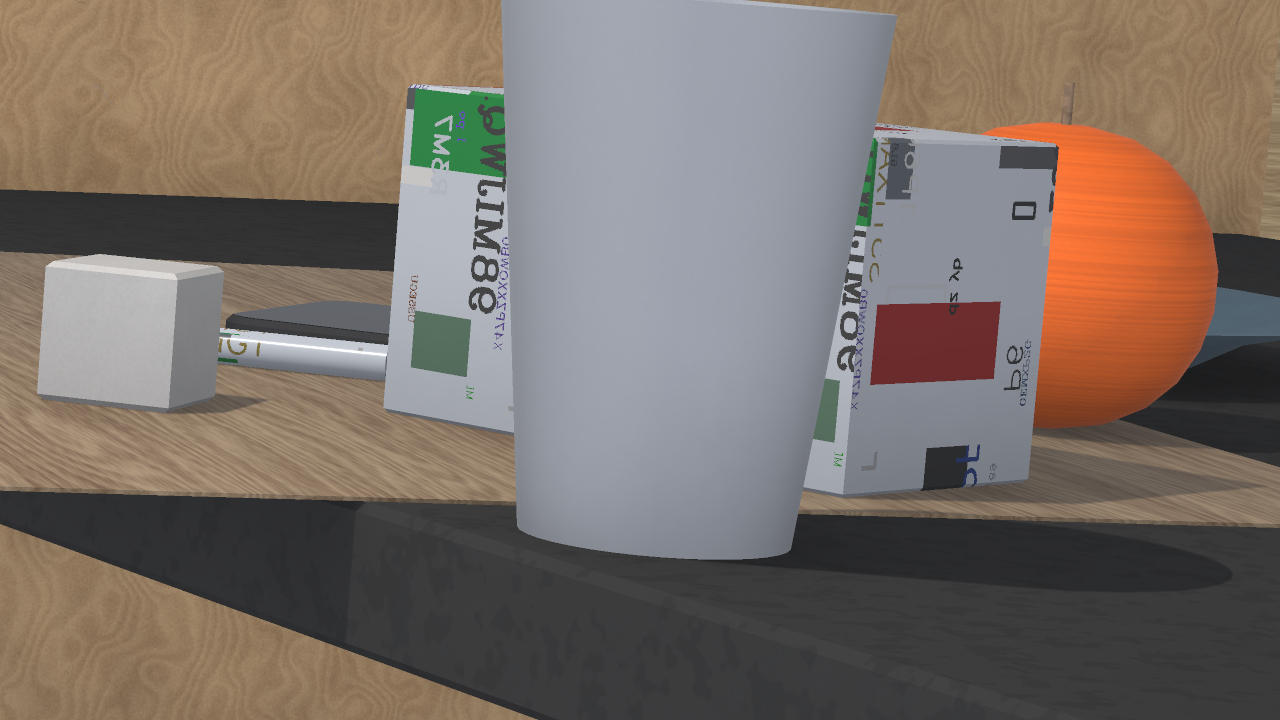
Let me know the depth of the block at x=130, y=332. In inches, please. Round it. around 34 inches
Note to self: check how much farther the spot at x=1239, y=267 is from the camera than the spot at x=871, y=43. In inches, please. Round it. around 36 inches
What's the distance from my viewpoint to the cup at x=678, y=260, in inches? Round it. around 28 inches
Which is at a greater distance from the camera, the spot at x=1177, y=391 or the spot at x=810, y=204? the spot at x=1177, y=391
